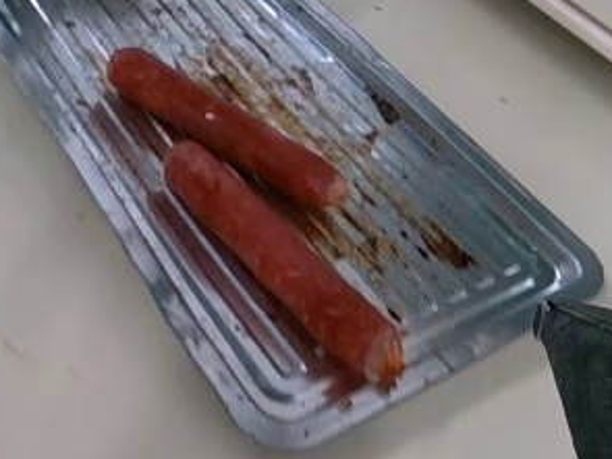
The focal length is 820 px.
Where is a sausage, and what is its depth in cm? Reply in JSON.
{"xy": [343, 322], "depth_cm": 22.9}
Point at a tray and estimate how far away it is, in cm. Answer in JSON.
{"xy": [457, 252], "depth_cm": 28.7}
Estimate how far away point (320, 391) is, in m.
0.230
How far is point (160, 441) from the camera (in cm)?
23.4
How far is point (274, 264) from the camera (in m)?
0.245
